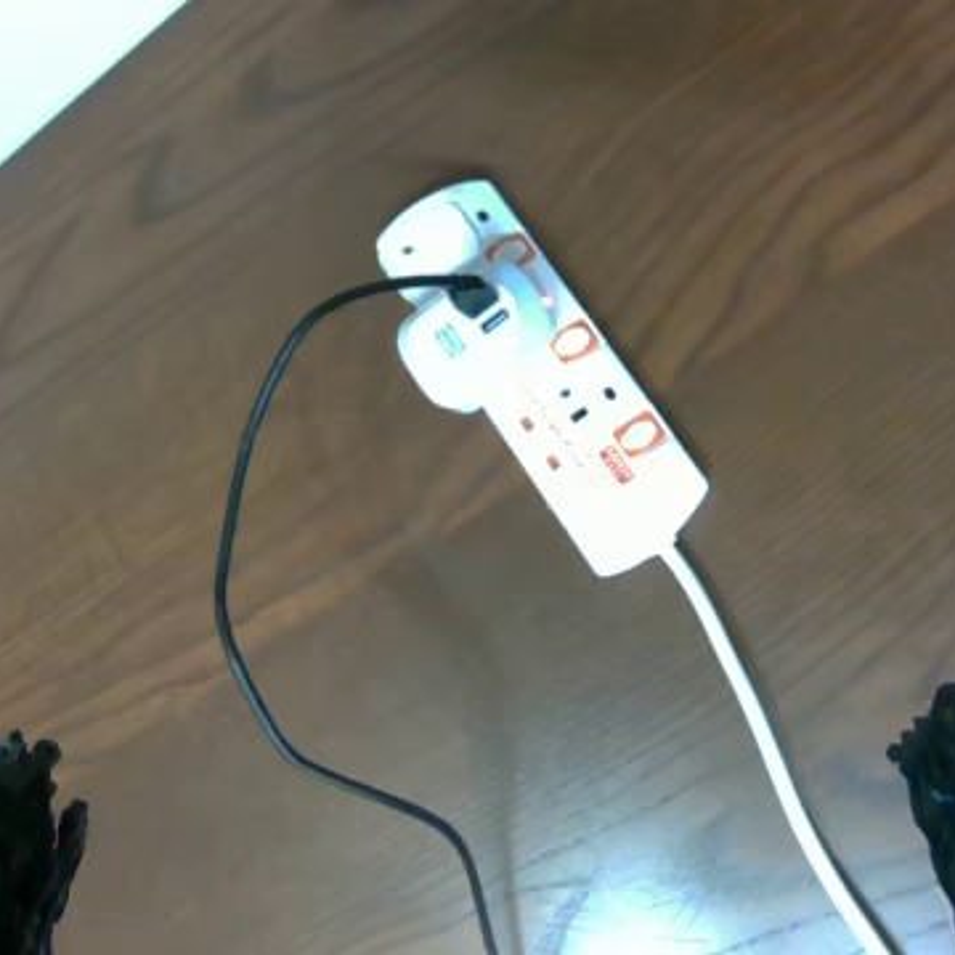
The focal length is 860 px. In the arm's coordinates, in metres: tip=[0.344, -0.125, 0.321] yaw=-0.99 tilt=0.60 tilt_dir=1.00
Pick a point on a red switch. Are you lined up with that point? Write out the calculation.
Red switch: at (574, 338)
Where the gripper would land if lowered vertically: (644, 625)
Gap right in the picture ≈ -0.029 m
Gap up in the picture ≈ 0.135 m
Picture right, in the arm's axes = (cos(yaw), sin(yaw)) = (cos(-0.99), sin(-0.99)) = (0.549, -0.836)
Picture up, in the arm's axes = (-sin(yaw), cos(yaw)) = (0.836, 0.549)
Move = gap right · picture right + gap up · picture up = -0.029 · (0.549, -0.836) + 0.135 · (0.836, 0.549) = (0.097, 0.098) m
Goal = tip + move = (0.344, -0.125) + (0.097, 0.098) = (0.441, -0.027) m
Distance to move = √(0.097² + 0.098²) = 0.138 m
Lined up (within 0.02 m)? 0.138 ≥ 0.02, so no
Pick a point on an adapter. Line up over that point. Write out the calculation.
Adapter: at (441, 359)
Where the gripper would land if lowered vertically: (644, 625)
Gap right in the picture ≈ -0.084 m
Gap up in the picture ≈ 0.120 m
Picture right, in the arm's axes = (cos(yaw), sin(yaw)) = (cos(-0.99), sin(-0.99)) = (0.549, -0.836)
Picture up, in the arm's axes = (-sin(yaw), cos(yaw)) = (0.836, 0.549)
Move = gap right · picture right + gap up · picture up = -0.084 · (0.549, -0.836) + 0.120 · (0.836, 0.549) = (0.054, 0.136) m
Goal = tip + move = (0.344, -0.125) + (0.054, 0.136) = (0.398, 0.011) m
Distance to move = √(0.054² + 0.136²) = 0.146 m
Lined up before moving (within 0.02 m)? 0.146 ≥ 0.02, so no
